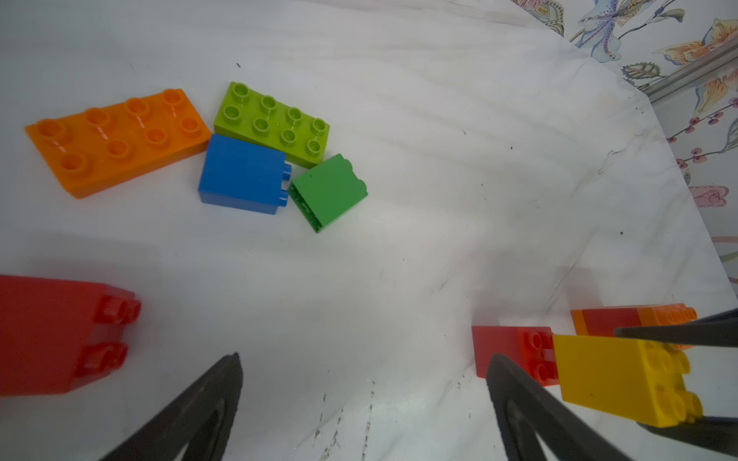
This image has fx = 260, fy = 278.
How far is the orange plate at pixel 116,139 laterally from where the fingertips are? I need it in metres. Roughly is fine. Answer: 0.11 metres left.
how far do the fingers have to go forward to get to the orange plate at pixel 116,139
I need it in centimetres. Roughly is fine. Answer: 6 centimetres.
